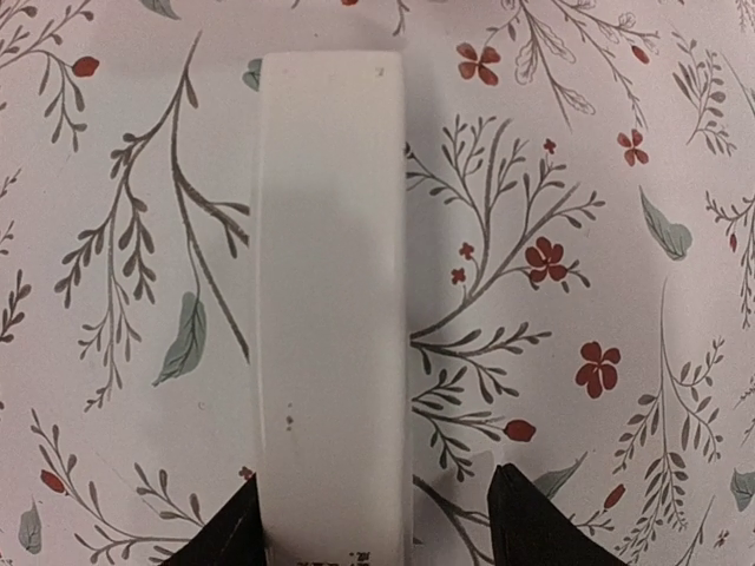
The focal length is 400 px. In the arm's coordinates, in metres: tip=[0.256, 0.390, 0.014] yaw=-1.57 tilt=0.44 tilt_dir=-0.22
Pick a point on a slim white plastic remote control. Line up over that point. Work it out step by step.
Slim white plastic remote control: pixel (334, 462)
Where the gripper would land: (384, 488)
Error right in the image ≈ -0.012 m
Error up in the image ≈ 0.019 m
Image right, in the arm's axes = (cos(yaw), sin(yaw)) = (cos(-1.57), sin(-1.57)) = (0.001, -1.000)
Image up, in the arm's axes = (-sin(yaw), cos(yaw)) = (1.000, 0.001)
Move = error right * image right + error up * image up = -0.012 * (0.001, -1.000) + 0.019 * (1.000, 0.001) = (0.019, 0.012) m
New position = tip + move = (0.256, 0.390) + (0.019, 0.012) = (0.275, 0.402) m
Distance to move = sqrt(0.019^2 + 0.012^2) = 0.022 m
Lined up to begin with (within 0.02 m)? 0.022 >= 0.02, so no
